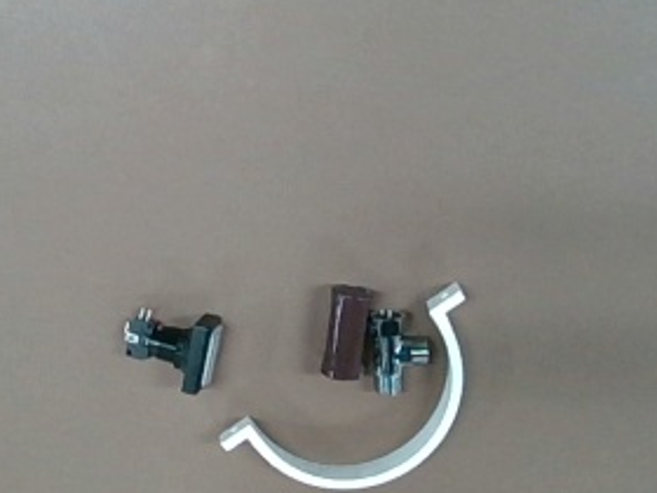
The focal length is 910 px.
**The point at (64, 207): more than 130 centimetres from the lens or not?**
No

**How far away does the point at (193, 41) sit from the point where this was shot?**
60 centimetres

**I want to know how far the point at (536, 165) is from the camera.**
63 centimetres

**please estimate depth for the point at (538, 163)**
63 centimetres

**Estimate how far from the lens the point at (3, 26) is.**
59 centimetres

**What depth does the camera see the point at (496, 473) at?**
67 centimetres

**how far away is the point at (282, 381) from the camera in this shot**
65 centimetres

